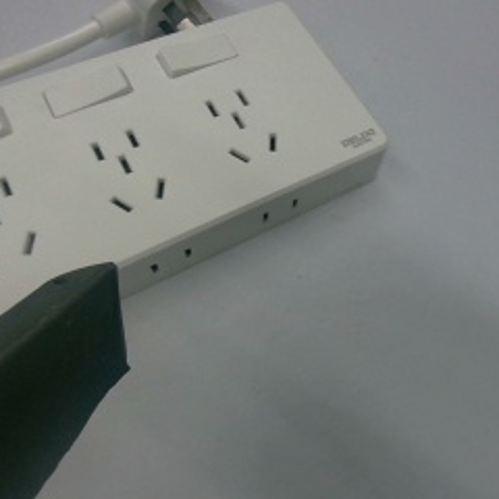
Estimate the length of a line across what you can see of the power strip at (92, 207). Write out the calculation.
True size ≈ 8.8 cm
Edges: (32, 80), (133, 292)
Apparent size = √((133 − 32)² + (292 − 80)²) = 235 px
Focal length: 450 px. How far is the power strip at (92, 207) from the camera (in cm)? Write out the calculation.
Depth = focal length × true size / apparent size = 450 × 8.8 / 235 = 16.9 cm
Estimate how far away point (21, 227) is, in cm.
14.3
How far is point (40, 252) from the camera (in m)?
0.141
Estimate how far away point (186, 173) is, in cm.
15.8
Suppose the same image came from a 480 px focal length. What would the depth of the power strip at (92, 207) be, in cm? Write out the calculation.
Depth = focal length × true size / apparent size = 480 × 8.8 / 235 = 18.0 cm
